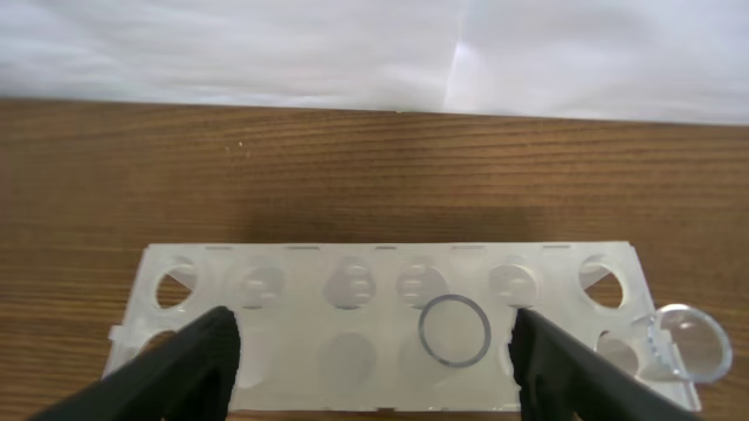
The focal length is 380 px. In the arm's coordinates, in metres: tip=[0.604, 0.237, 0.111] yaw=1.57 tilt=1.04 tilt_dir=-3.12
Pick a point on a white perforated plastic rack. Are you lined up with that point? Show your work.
White perforated plastic rack: at (325, 299)
Where the gripper would land, going straight down: (376, 355)
Offset right in the picture: about -0.018 m
Offset up in the picture: about 0.017 m
Picture right, in the arm's axes = (cos(yaw), sin(yaw)) = (cos(1.57), sin(1.57)) = (0.001, 1.000)
Picture up, in the arm's axes = (-sin(yaw), cos(yaw)) = (-1.000, 0.001)
Move = offset right * picture right + offset up * picture up = -0.018 * (0.001, 1.000) + 0.017 * (-1.000, 0.001) = (-0.017, -0.018) m
New position = tip + move = (0.604, 0.237) + (-0.017, -0.018) = (0.587, 0.219) m
Distance to move = sqrt((-0.017)^2 + (-0.018)^2) = 0.025 m
Lined up (within 0.02 m)? 0.025 >= 0.02, so no
